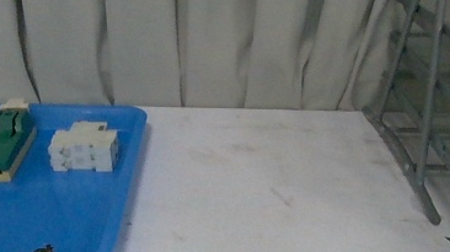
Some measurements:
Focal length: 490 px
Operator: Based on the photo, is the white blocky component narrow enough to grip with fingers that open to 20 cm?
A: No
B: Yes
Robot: B: Yes
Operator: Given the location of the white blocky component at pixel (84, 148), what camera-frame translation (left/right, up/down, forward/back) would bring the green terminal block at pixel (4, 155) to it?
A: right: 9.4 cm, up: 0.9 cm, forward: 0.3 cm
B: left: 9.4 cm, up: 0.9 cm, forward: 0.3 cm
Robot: A: right: 9.4 cm, up: 0.9 cm, forward: 0.3 cm
